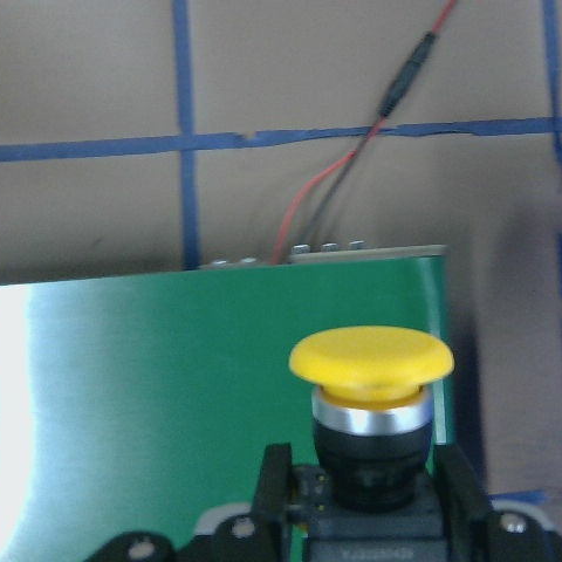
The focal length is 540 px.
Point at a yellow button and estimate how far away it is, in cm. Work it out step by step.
Pixel: (360, 363)
Edges: (289, 365), (452, 365)
Apparent size = 452 − 289 = 163 px
Actual size ≈ 4.3 cm
Distance from the camera = focal length × actual size / apparent size = 540 × 4.3 / 163 = 14.2 cm
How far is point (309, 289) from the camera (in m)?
0.27
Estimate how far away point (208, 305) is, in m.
0.27
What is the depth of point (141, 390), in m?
0.26
